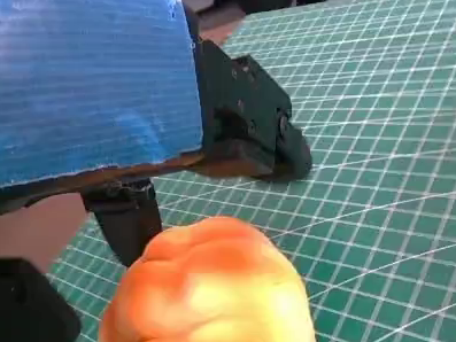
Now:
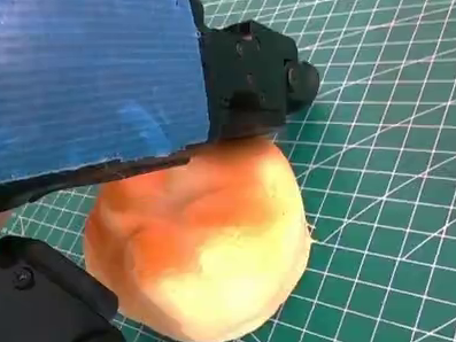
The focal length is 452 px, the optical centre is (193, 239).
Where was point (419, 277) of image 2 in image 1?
out of view
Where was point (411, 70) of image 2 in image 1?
[433, 204]
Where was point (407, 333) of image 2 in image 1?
out of view
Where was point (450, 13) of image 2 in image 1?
out of view
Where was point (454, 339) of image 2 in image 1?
out of view
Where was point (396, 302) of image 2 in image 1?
out of view
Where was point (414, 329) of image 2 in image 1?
out of view
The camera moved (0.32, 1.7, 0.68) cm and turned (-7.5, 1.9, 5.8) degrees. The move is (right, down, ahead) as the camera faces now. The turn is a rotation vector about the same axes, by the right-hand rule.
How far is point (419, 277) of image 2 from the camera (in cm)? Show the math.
In image 1: out of view, so can't triangulate
Depth by eye ≈ 12.8 cm
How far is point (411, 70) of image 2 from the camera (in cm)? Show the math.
In image 1: (433, 204)
Lens distortion: small
Corrected for the turn = (433, 204) rotated by (7.5, -1.9, -5.8) degrees = (411, 121)
Parallax in y = 121 − 70 = 51 px
Pixels from centre = 121 − 239 = -118 px
Depth = (focal length × move down − pixels from centre × move ahead) / parallax = (452 × 1.7 − (-118) × 0.68) / 51 = (768.4 − (-80.24)) / 51 = 848.64 / 51 = 16.6 cm
